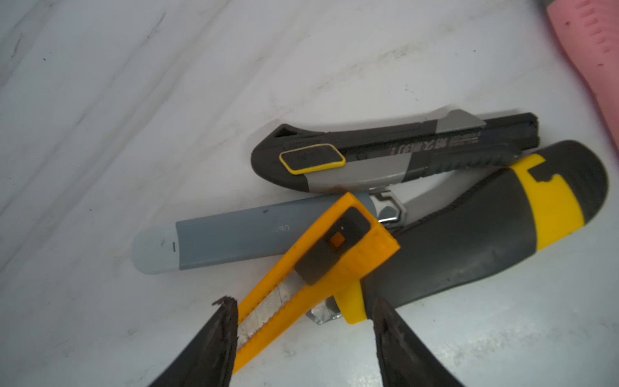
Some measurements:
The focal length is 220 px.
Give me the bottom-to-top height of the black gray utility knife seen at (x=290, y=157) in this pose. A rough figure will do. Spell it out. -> Two centimetres
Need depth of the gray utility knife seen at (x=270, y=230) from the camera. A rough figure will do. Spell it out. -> Twelve centimetres
